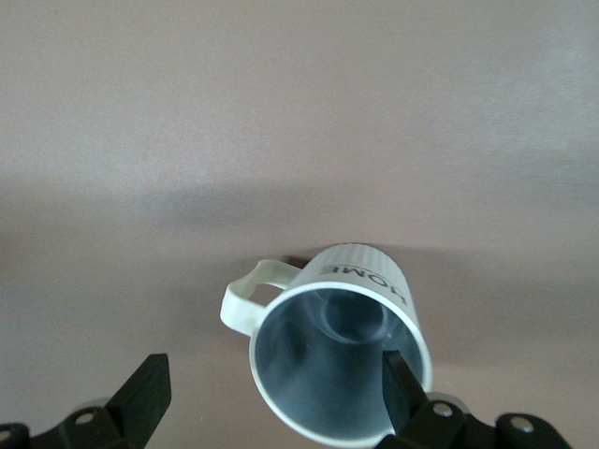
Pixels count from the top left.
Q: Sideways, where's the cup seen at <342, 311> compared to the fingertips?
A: right: 3.9 cm
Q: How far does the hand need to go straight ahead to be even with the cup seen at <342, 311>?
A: 8.0 cm
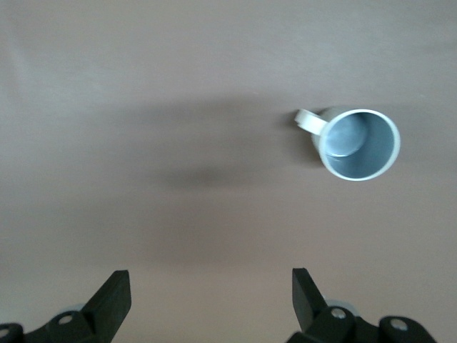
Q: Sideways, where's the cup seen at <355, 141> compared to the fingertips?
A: right: 18.7 cm
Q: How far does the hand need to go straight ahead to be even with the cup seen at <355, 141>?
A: 22.7 cm
